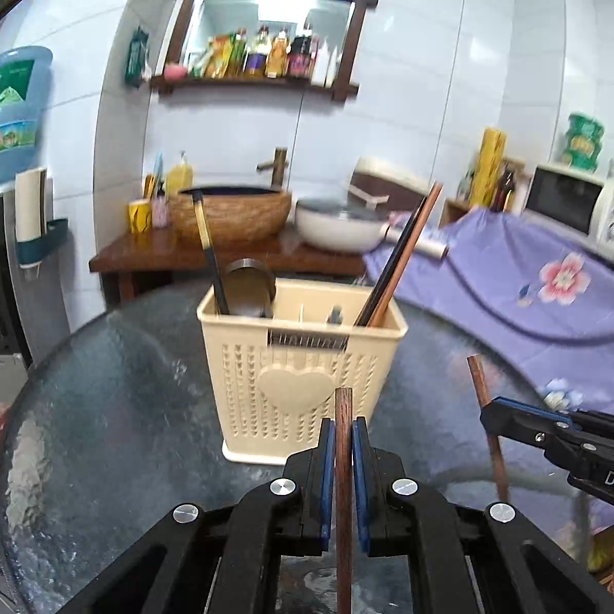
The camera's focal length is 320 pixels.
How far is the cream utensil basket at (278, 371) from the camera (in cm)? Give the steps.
Real size ≈ 13.3 cm
Edge pixels: (211, 381), (393, 355)
Apparent size = √((393 − 211)² + (381 − 355)²) = 184 px
Distance = focal length × real size ÷ apparent size = 320 × 13.3 ÷ 184 = 23.1 cm
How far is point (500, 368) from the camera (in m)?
0.497
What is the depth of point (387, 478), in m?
0.085
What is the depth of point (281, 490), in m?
0.077
